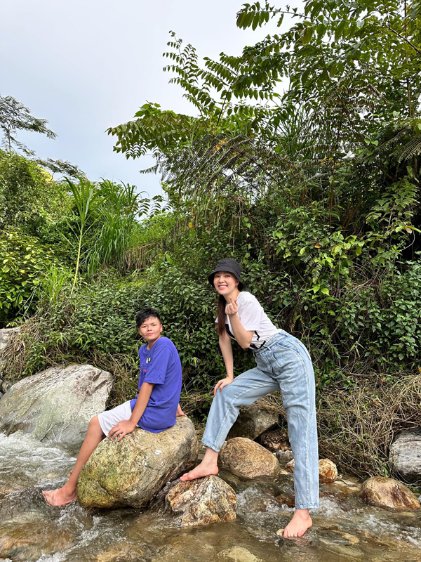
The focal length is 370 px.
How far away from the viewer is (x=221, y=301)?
302 centimetres

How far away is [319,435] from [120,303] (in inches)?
129

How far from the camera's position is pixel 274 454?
3.65m

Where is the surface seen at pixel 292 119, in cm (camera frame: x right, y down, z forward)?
(131, -257, 581)

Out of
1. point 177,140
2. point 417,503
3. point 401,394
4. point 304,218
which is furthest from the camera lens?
point 177,140

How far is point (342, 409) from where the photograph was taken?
3838mm

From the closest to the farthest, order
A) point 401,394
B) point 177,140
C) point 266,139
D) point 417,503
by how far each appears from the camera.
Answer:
point 417,503
point 401,394
point 266,139
point 177,140

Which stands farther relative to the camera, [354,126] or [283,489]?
[354,126]

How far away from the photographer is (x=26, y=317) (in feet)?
21.4

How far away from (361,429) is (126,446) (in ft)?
7.60

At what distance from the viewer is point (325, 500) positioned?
2.99 meters

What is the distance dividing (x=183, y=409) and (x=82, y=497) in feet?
6.33

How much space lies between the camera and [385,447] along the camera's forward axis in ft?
11.6

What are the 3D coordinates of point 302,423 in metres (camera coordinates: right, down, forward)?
(0.65, 1.00, 2.57)

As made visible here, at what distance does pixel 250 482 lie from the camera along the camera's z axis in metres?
3.21

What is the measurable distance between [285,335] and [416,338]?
2.14 meters

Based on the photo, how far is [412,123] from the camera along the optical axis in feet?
12.7

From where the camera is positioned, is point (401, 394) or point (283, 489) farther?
point (401, 394)

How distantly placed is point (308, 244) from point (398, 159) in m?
1.28

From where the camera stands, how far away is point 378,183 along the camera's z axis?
4.70 metres

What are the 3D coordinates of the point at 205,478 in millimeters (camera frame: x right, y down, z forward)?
(-35, 1505, 2787)

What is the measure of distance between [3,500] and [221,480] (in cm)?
164

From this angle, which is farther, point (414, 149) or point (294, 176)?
point (294, 176)
